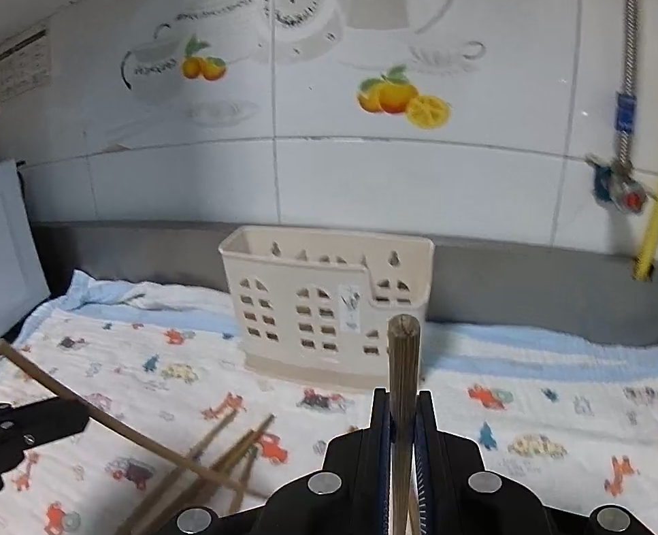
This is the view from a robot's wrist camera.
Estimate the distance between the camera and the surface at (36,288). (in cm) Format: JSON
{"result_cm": 58.2}
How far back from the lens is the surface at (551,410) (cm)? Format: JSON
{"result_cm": 35.3}
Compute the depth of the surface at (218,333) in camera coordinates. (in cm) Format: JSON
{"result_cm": 51.1}
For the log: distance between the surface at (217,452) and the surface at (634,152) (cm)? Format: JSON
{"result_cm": 53.1}
